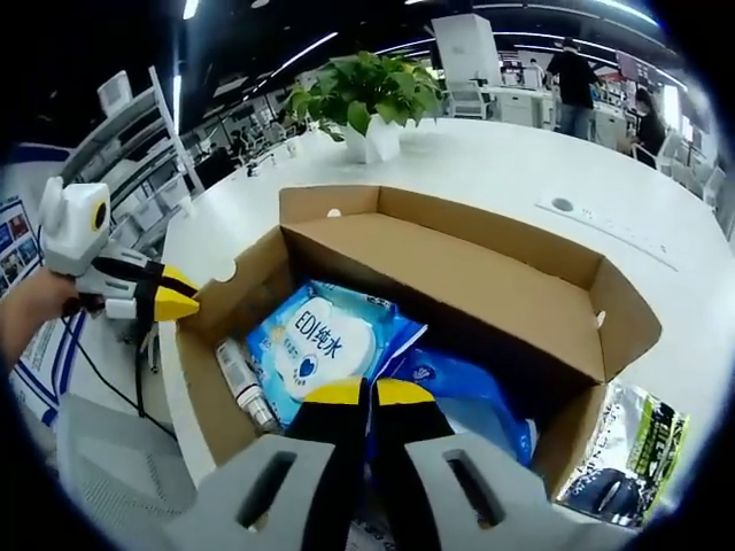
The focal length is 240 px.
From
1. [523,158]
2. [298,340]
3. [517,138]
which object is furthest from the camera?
[517,138]

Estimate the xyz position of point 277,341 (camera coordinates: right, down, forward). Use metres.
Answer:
(-0.070, 0.054, 0.172)

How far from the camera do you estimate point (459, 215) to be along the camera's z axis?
253 millimetres

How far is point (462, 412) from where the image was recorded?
0.363ft

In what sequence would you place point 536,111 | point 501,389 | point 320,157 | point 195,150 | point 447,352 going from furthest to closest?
point 195,150 → point 536,111 → point 320,157 → point 447,352 → point 501,389

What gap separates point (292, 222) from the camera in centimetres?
25.2

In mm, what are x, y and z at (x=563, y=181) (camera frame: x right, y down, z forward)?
(375, -172, 329)

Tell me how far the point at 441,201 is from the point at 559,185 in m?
0.29

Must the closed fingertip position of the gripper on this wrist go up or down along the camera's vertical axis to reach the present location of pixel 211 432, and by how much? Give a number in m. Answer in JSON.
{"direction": "down", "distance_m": 0.045}

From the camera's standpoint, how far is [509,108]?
78.43 inches

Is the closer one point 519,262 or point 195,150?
point 519,262

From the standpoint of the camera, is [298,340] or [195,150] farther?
[195,150]

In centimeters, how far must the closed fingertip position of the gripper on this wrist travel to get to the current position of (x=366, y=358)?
1.4

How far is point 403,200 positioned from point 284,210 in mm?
152

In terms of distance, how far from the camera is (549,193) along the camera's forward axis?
313 mm

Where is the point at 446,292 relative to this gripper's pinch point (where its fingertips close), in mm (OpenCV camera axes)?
(33, -44, 5)

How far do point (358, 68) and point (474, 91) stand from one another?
2.89 meters

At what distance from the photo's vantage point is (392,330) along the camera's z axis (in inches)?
5.37

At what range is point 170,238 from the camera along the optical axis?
757 millimetres

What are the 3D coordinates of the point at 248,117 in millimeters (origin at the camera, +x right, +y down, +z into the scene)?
(-3180, -4092, 4899)

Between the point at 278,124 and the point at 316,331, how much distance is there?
21.695ft

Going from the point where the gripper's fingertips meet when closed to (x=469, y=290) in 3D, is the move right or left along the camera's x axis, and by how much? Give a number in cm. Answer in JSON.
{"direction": "right", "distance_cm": 4.9}

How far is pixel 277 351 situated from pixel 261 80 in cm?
721.9

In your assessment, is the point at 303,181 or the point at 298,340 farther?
the point at 303,181

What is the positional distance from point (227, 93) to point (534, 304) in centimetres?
723.6

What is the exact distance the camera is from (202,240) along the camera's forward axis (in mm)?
560

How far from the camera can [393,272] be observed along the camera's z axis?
0.15 metres
